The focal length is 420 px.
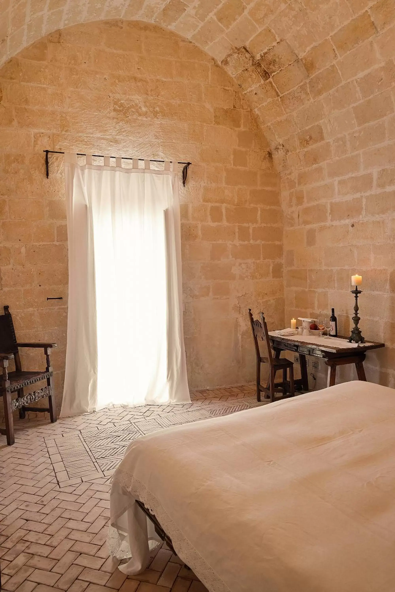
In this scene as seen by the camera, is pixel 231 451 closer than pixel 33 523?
Yes

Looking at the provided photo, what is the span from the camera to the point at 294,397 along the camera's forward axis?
2518 millimetres

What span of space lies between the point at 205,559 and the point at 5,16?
3.88 metres

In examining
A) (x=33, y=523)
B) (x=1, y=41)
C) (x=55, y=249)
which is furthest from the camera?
(x=55, y=249)

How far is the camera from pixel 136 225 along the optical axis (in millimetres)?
4594

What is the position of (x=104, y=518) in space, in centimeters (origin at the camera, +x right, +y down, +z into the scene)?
(-54, 131, 249)

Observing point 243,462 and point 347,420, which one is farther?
point 347,420

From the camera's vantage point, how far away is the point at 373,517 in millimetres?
1356

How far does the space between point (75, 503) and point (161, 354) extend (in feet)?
7.09

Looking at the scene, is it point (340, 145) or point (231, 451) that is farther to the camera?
point (340, 145)

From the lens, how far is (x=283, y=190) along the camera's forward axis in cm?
544

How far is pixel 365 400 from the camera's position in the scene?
245cm

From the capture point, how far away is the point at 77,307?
4.32 m

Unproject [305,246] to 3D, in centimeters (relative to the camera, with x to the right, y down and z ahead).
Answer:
(131, -60, 514)

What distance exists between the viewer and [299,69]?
4.32 m

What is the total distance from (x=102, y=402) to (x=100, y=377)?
0.89 feet

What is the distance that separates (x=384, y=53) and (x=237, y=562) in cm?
392

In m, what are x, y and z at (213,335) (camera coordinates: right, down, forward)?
(0.19, 0.48, 5.16)

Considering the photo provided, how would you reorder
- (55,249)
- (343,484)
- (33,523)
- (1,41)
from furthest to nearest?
1. (55,249)
2. (1,41)
3. (33,523)
4. (343,484)

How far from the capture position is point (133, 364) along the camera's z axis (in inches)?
181

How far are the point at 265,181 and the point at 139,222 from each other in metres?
1.80

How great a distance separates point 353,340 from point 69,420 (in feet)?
9.50

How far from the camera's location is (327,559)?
3.82 feet
